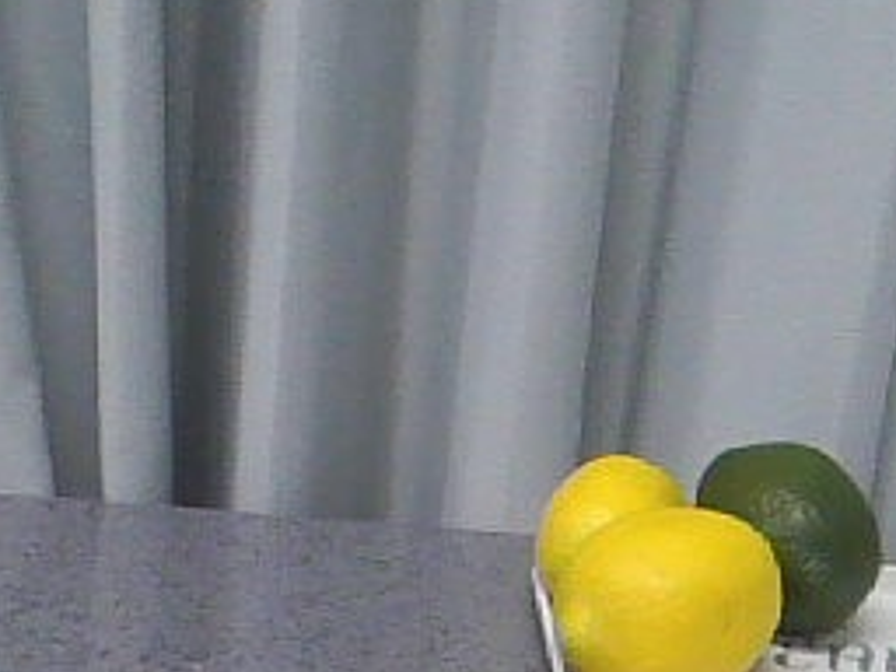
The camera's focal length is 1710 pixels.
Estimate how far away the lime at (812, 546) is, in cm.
62.8
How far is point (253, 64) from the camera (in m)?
0.704
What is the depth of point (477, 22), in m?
0.703
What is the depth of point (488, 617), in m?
0.635
